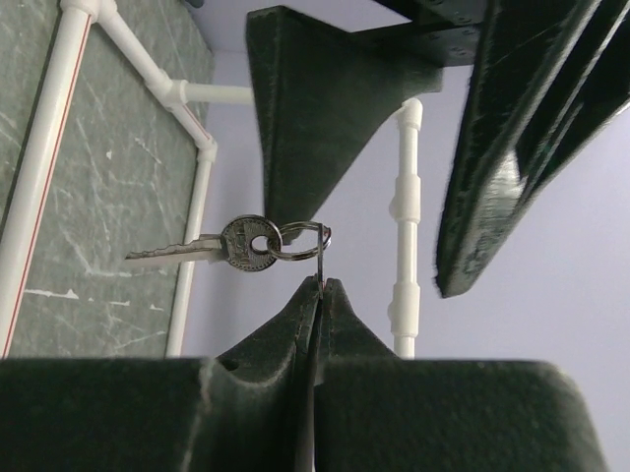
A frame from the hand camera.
| point <167, 108> depth from viewpoint | 66.3 cm. |
| depth at point <382, 210> | 78.2 cm. |
| point-to-point distance point <128, 243>–point <382, 326> | 42.4 cm. |
| point <367, 89> / point <167, 108> distance | 57.1 cm. |
| spatial distance point <382, 210> to point <498, 231> | 68.1 cm. |
